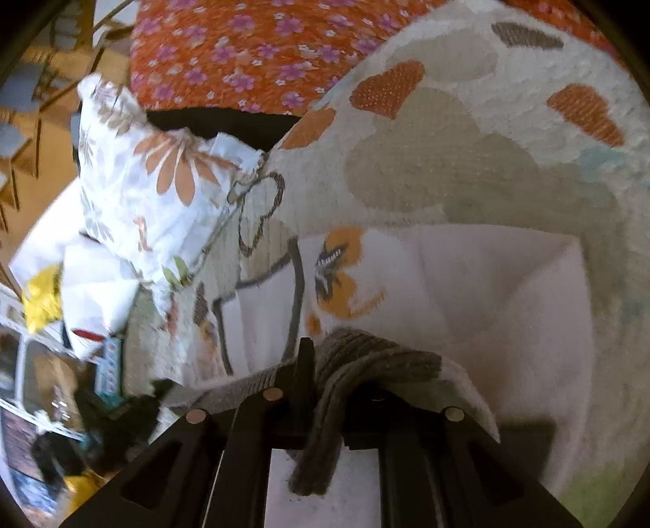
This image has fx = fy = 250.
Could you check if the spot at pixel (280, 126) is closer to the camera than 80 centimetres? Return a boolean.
true
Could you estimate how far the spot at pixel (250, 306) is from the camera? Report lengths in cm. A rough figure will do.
24 centimetres
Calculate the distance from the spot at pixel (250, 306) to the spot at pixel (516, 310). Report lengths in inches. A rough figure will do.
9 inches
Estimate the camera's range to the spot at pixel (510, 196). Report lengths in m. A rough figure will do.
0.10 metres
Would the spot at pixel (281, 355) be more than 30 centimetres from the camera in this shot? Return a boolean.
false
